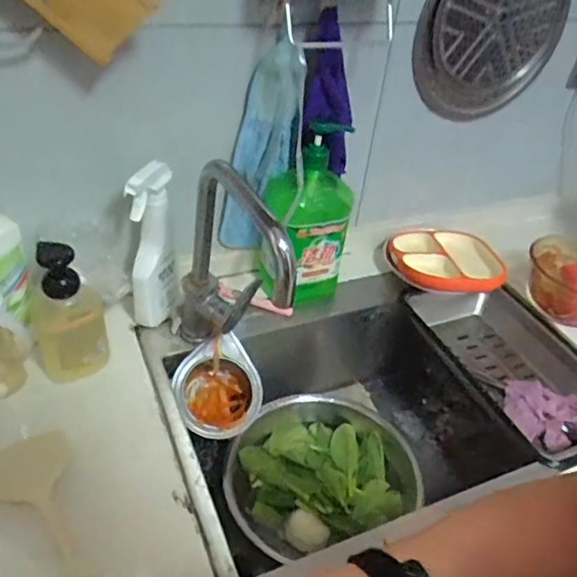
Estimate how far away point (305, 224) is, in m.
0.840
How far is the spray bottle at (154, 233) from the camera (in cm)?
80.1
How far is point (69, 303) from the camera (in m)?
0.703
